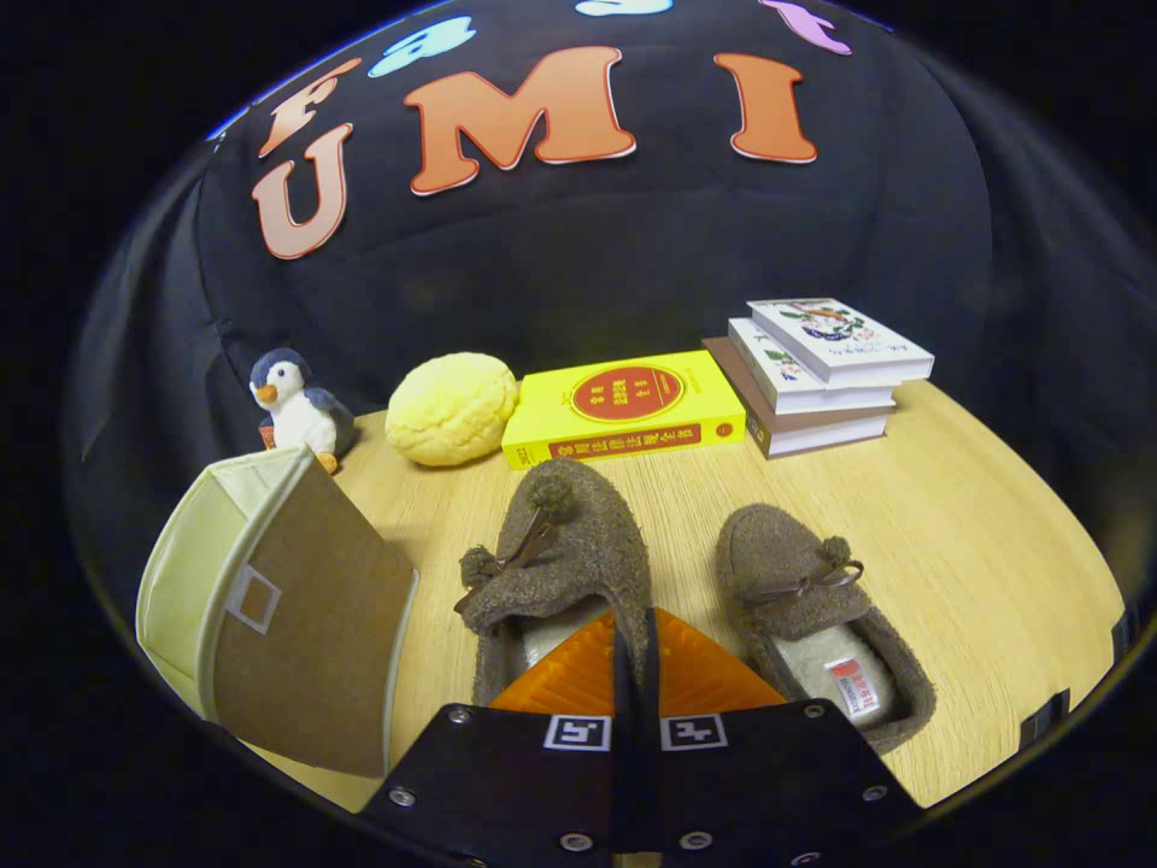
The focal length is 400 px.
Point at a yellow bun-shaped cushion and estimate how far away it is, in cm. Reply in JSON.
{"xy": [452, 408], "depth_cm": 37.1}
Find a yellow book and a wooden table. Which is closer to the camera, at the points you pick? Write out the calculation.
Yellow book: at (627, 408), depth ≈ 43.1 cm
Wooden table: at (940, 531), depth ≈ 27.0 cm
Comparison: 27.0 < 43.1
Closer to the camera: wooden table
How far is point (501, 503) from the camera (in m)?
0.38
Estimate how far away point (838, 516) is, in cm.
31.2
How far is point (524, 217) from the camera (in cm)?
48.9
